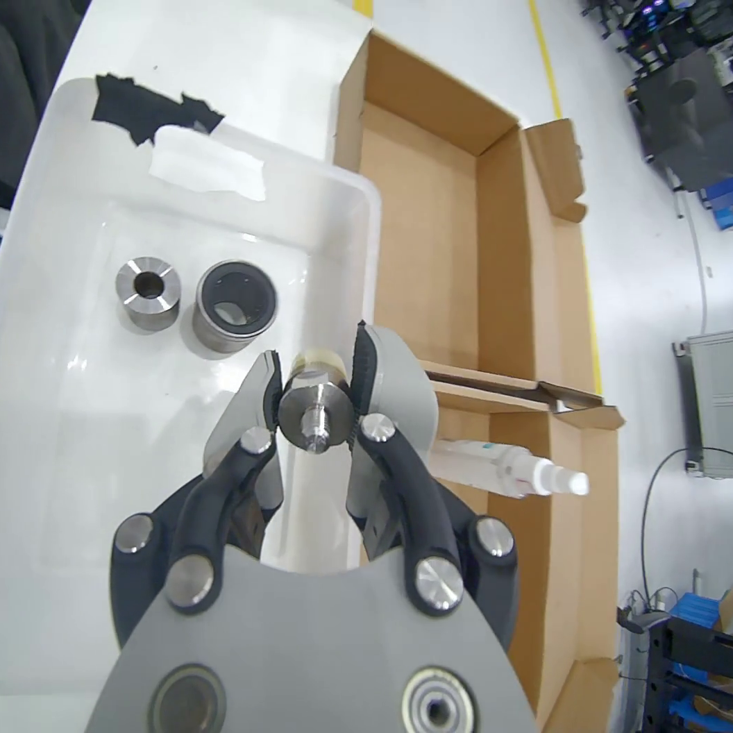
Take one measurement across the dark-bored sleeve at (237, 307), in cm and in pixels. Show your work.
Real size ≈ 5.0 cm
Endpoints: (195, 303), (276, 312)
Apparent size = √((276 - 195)² + (312 - 303)²) = 81 px
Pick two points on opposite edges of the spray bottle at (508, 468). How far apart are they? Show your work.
Real size ≈ 4.0 cm
Endpoints: (504, 495), (513, 445)
Apparent size = √((513 - 504)² + (495 - 445)²) = 51 px
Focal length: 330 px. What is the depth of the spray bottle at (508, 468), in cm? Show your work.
Depth = focal length · real size / apparent size = 330 · 4.0 / 51 = 25.9 cm
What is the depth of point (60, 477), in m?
0.216
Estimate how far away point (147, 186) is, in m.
0.244
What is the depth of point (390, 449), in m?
0.084
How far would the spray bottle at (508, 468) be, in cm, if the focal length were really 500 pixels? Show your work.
Depth = focal length · real size / apparent size = 500 · 4.0 / 51 = 39.2 cm
